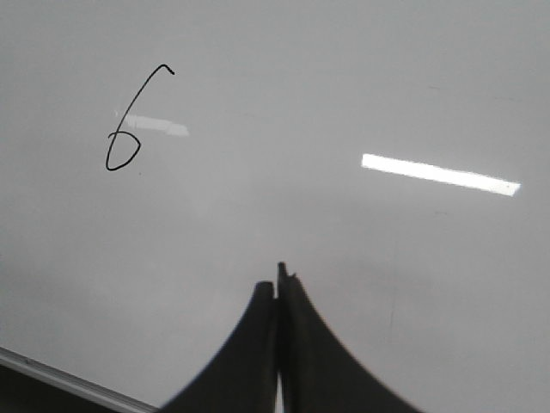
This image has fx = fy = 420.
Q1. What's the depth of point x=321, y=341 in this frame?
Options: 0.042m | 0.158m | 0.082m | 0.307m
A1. 0.082m

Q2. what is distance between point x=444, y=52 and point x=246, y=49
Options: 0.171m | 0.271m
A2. 0.171m

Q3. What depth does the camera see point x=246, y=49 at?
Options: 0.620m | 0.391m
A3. 0.391m

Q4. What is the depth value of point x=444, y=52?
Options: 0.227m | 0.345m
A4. 0.345m

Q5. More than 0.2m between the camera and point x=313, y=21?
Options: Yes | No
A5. Yes

